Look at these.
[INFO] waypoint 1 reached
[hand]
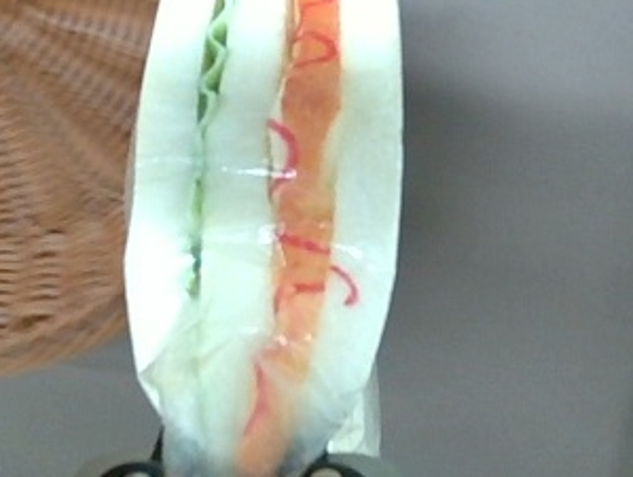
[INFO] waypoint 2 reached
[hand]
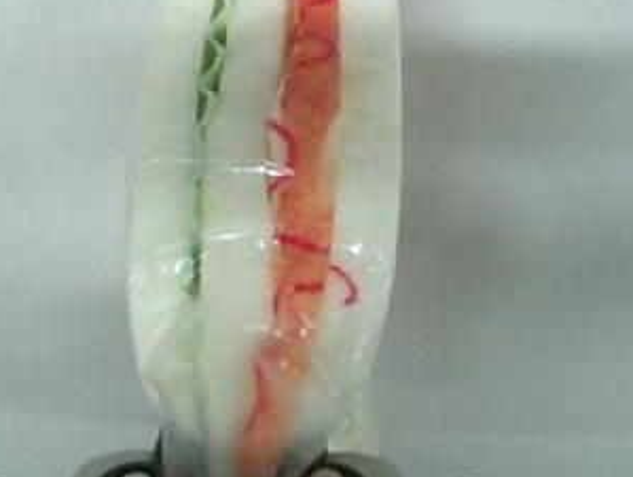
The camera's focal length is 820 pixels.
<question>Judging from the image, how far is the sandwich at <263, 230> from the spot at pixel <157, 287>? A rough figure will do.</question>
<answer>Close to 0.02 metres.</answer>
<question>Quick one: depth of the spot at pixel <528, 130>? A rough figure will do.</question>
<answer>That's 0.24 metres.</answer>
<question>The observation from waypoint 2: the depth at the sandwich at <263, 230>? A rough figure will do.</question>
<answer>It's 0.13 metres away.</answer>
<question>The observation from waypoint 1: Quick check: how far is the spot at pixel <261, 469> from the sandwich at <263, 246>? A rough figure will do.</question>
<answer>About 0.03 metres apart.</answer>
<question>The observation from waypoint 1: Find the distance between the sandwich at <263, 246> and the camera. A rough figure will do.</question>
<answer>Somewhere near 0.13 metres.</answer>
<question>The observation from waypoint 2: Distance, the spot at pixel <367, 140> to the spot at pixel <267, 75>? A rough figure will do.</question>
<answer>Roughly 0.02 metres.</answer>
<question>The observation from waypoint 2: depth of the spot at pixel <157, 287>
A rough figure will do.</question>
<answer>Depth: 0.13 metres.</answer>
